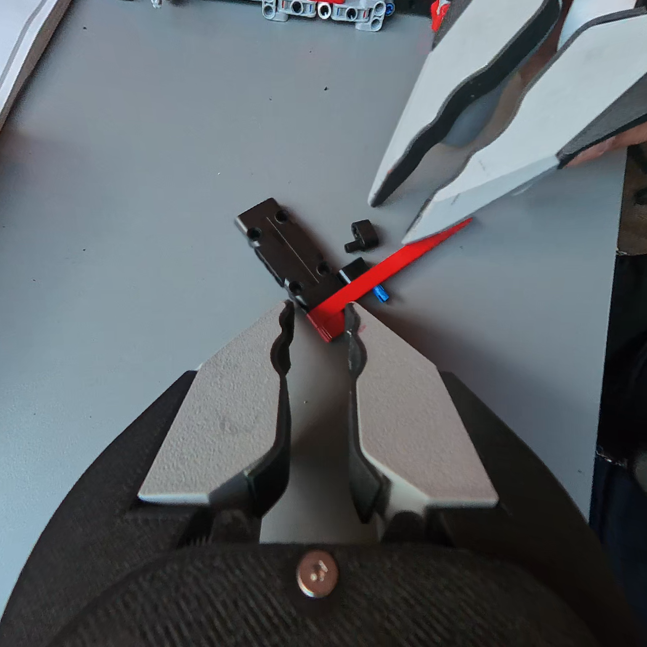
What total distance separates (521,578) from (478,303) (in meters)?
0.140

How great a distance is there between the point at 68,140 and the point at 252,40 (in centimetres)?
11.6

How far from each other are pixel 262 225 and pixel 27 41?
150 millimetres

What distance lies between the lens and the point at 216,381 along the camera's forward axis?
0.090 metres

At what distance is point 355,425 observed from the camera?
3.07 inches

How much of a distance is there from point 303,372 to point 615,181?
0.730ft

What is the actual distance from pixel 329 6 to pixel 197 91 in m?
0.094

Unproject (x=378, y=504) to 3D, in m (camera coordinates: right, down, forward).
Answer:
(0.012, 0.039, 0.071)

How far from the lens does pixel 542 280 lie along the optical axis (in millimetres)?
181

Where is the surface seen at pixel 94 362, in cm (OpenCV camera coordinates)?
(-9.4, 1.7, 13.8)

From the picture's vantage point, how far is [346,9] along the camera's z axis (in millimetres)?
207

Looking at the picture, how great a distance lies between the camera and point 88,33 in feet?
0.614

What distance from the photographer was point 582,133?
12.2 centimetres

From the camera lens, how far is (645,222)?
1.148 m

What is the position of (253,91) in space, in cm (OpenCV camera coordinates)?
(-3.9, -12.6, 19.2)

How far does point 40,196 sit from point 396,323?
0.174m

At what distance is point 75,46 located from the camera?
18.4 centimetres

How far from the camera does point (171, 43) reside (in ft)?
0.633
